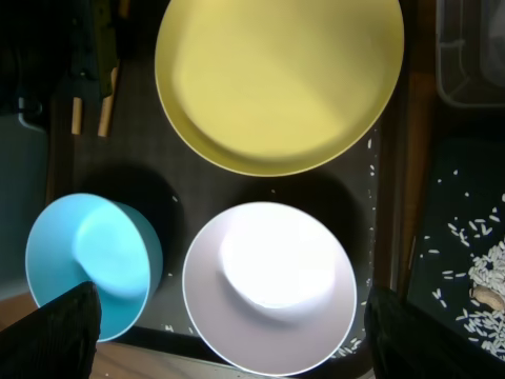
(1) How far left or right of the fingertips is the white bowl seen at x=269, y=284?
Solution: 1.3 inches to the right
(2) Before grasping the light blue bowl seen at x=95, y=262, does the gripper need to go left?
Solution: yes
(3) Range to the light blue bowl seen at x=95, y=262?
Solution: 12.6 inches
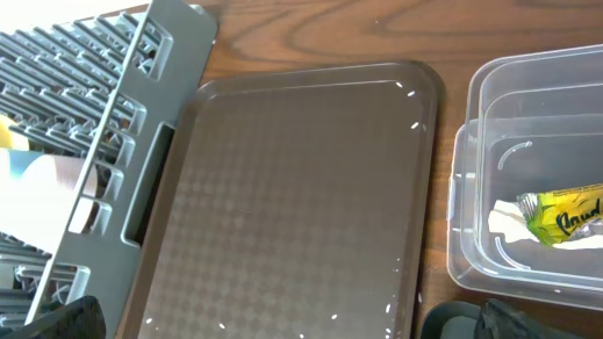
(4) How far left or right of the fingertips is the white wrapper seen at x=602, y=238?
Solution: 8.0 inches to the right
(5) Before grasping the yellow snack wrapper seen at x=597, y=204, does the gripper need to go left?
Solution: no
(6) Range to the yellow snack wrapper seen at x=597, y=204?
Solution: 9.3 inches
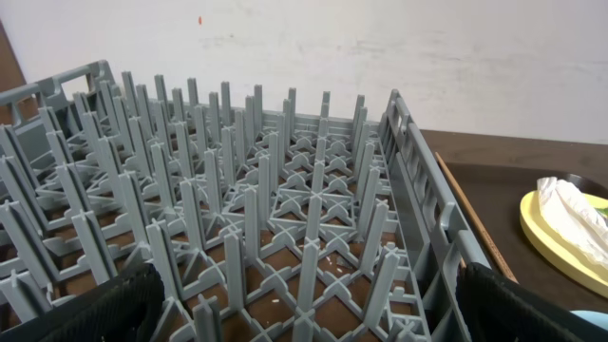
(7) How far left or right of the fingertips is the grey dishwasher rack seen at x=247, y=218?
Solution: 2.0 inches to the left
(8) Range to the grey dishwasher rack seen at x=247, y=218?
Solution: 10.3 inches
